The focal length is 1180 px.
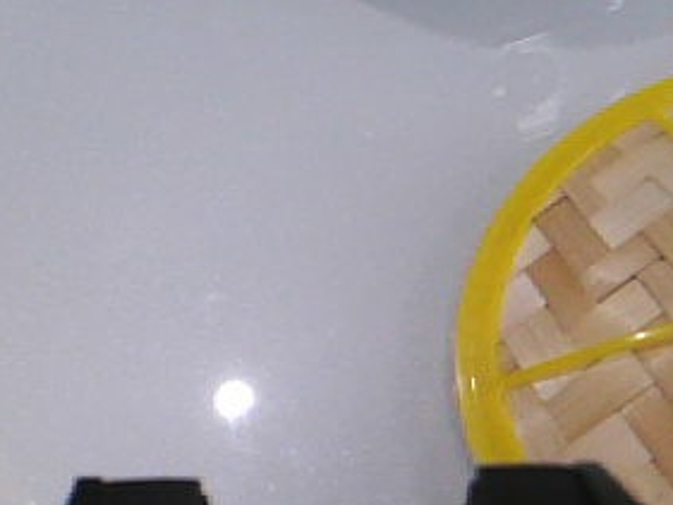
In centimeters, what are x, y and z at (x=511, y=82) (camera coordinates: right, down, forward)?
(6.8, -6.6, 45.8)

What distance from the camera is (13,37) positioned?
541 millimetres

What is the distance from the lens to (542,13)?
1.555ft

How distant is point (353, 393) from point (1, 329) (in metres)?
0.143

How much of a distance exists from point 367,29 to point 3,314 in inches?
7.38

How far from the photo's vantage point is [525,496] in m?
0.101

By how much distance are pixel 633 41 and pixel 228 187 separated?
0.544 feet

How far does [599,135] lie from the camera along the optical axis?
40.8cm

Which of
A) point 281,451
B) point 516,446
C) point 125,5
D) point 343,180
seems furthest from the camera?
point 125,5

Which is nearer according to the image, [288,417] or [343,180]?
[288,417]

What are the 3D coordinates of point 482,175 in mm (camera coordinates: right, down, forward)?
(54, -28, 437)

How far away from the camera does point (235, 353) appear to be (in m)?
0.418

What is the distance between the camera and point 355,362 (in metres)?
0.406

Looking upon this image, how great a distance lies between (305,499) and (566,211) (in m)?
0.127

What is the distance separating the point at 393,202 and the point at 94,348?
0.123 metres

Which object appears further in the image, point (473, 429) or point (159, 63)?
point (159, 63)

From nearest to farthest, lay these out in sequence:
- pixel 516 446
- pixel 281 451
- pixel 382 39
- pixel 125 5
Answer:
1. pixel 516 446
2. pixel 281 451
3. pixel 382 39
4. pixel 125 5

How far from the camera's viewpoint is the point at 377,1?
19.65 inches

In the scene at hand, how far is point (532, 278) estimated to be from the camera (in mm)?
382

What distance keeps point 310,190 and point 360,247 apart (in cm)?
3.5

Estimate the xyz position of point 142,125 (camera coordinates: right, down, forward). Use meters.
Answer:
(-0.081, -0.053, 0.491)

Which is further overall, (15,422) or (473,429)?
(15,422)

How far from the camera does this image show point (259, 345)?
1.371ft
